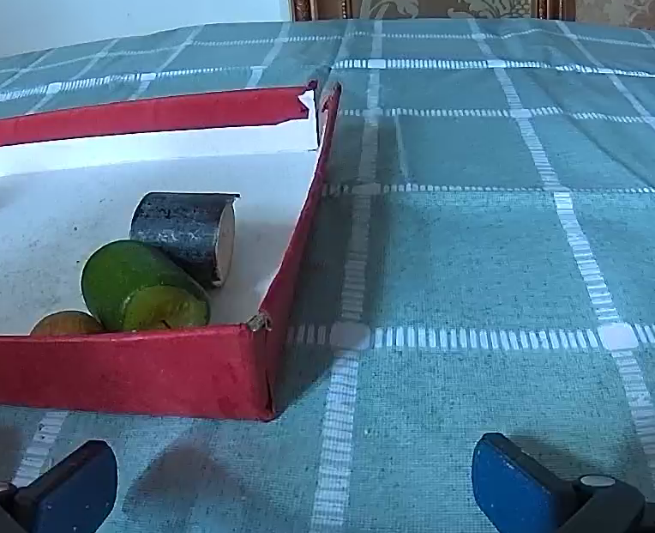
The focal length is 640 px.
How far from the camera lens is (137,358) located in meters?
0.163

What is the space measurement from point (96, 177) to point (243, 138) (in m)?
0.081

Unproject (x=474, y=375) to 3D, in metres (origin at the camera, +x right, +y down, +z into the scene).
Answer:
(0.045, 0.033, 0.191)

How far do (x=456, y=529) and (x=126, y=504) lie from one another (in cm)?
8.6

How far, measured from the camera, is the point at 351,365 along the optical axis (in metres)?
0.198

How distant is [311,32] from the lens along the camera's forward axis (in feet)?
1.873

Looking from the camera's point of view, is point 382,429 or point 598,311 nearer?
point 382,429

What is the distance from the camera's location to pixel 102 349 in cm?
16.2

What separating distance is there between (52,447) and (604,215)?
237mm

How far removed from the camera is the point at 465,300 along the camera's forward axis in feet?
0.728

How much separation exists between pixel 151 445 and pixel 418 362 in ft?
0.278

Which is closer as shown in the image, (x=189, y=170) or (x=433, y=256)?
(x=433, y=256)

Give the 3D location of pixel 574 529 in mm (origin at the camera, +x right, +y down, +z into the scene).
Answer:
(33, 35, 76)

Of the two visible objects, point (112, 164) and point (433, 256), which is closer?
point (433, 256)

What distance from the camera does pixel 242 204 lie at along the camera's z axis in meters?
0.285

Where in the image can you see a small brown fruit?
(67, 324)

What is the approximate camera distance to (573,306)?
21.5 cm

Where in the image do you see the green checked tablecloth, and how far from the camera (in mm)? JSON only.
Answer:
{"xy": [559, 282], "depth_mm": 227}

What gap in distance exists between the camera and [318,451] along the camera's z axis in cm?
17.0
